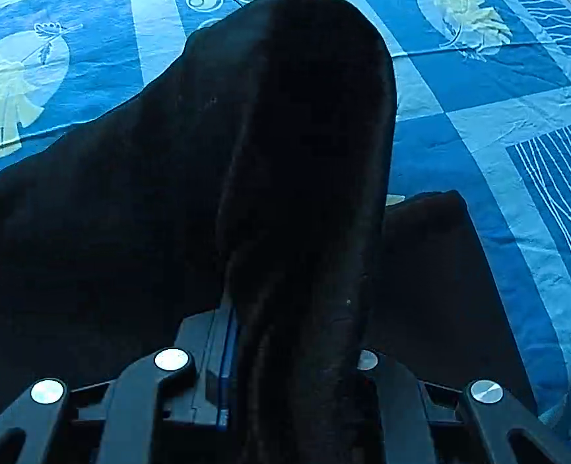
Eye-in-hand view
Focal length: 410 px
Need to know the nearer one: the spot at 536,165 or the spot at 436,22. It's the spot at 536,165.
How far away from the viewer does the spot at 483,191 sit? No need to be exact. Roughly 28 centimeters from the viewpoint.
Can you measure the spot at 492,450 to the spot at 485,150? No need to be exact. Looks like 29 centimeters.
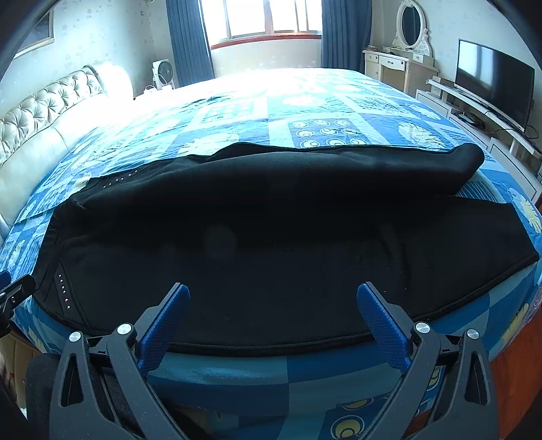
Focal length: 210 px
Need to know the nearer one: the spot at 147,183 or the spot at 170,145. It's the spot at 147,183.
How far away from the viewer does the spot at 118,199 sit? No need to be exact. Roughly 22 centimeters from the viewpoint.
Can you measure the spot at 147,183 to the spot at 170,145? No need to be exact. Looks like 23 centimeters.
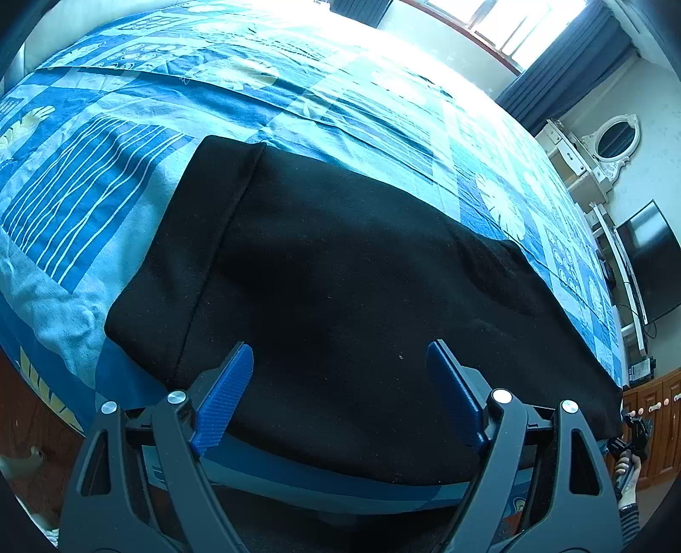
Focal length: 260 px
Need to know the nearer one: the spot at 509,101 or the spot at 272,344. It's the spot at 272,344.
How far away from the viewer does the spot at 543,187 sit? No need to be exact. Roughly 57 centimeters from the viewpoint.
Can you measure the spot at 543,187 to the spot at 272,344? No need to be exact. Looks like 82 centimeters.
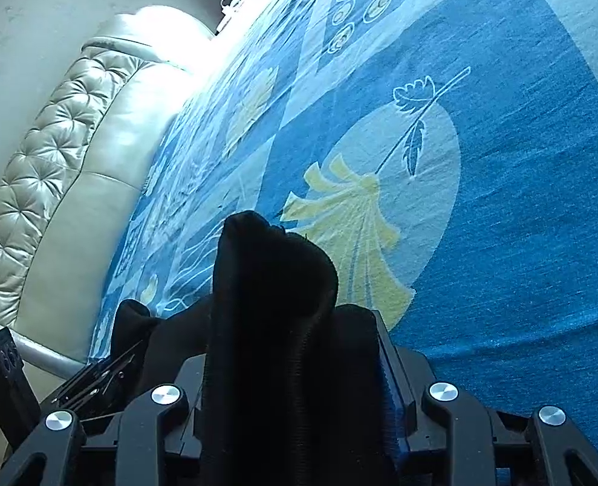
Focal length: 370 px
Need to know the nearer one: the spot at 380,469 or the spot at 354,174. It's the spot at 380,469.
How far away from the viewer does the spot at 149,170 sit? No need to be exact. Roughly 120 centimeters from the viewpoint.
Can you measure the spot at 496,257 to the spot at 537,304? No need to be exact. Looks like 2 centimeters.
